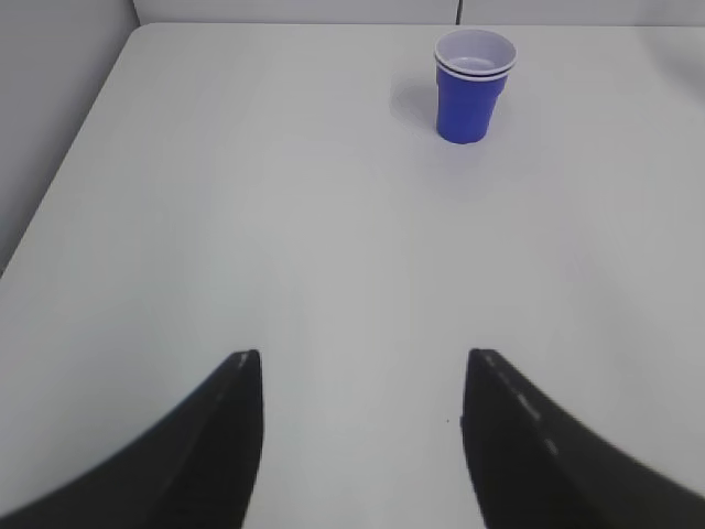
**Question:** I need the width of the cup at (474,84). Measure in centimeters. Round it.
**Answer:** 6

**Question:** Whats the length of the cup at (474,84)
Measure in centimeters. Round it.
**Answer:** 10

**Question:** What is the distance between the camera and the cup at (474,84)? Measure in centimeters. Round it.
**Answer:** 47

